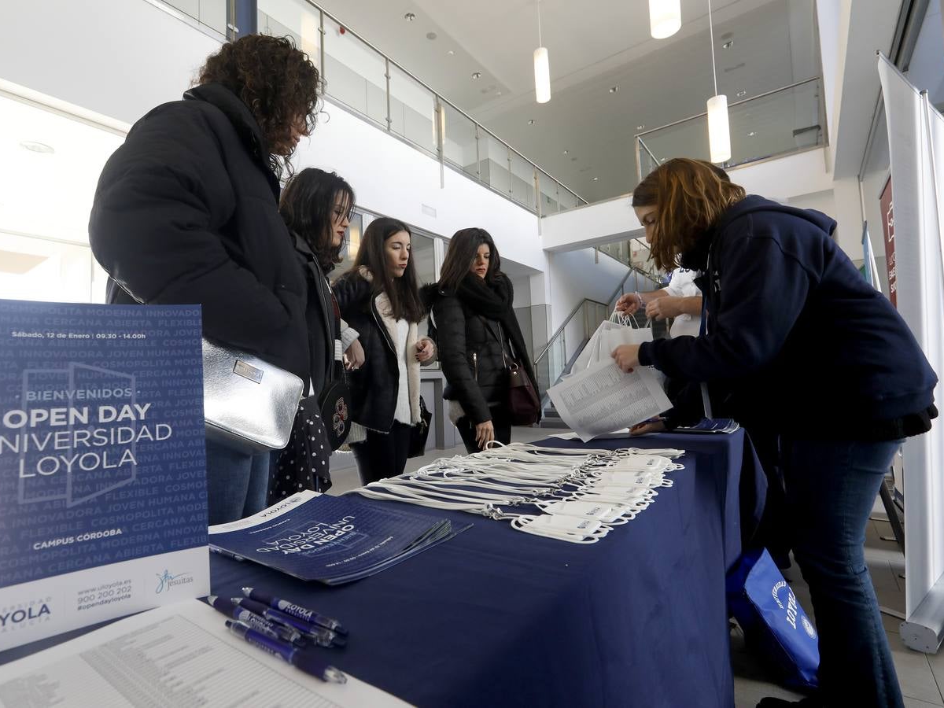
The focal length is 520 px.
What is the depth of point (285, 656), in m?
0.353
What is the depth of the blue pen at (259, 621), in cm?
39.7
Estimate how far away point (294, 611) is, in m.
0.406
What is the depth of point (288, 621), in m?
0.390
